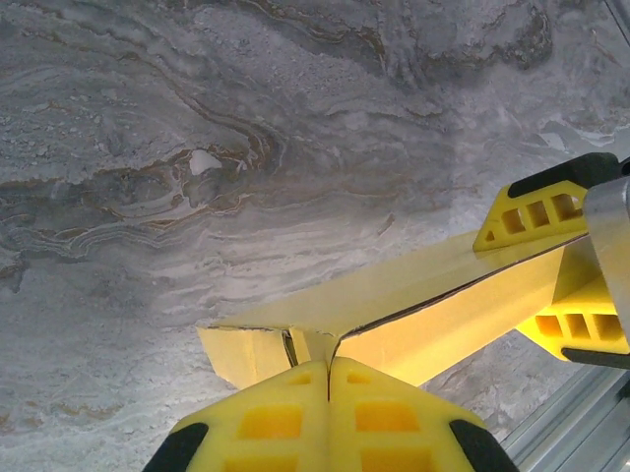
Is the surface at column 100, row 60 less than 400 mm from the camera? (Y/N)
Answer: Y
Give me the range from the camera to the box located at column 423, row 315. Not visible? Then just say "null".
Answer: Depth: 105 mm.
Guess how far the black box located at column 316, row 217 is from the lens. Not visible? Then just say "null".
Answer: null
